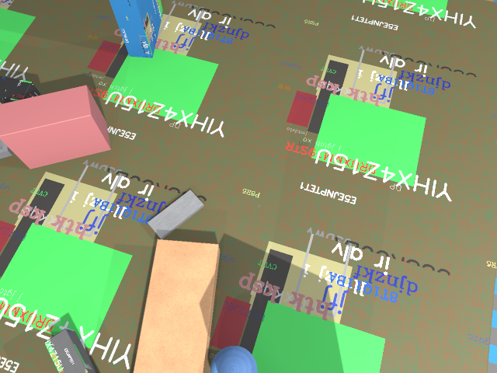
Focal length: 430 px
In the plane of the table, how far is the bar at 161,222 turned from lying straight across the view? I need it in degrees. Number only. 42
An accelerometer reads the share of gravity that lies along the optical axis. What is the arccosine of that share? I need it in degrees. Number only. 25
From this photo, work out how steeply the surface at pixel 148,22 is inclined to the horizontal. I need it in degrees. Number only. 90
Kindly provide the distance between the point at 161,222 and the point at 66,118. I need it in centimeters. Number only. 19.3
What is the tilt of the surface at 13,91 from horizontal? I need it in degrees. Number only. 0
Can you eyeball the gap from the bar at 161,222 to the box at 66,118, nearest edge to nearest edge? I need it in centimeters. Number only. 14.0
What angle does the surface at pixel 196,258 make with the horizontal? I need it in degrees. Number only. 0
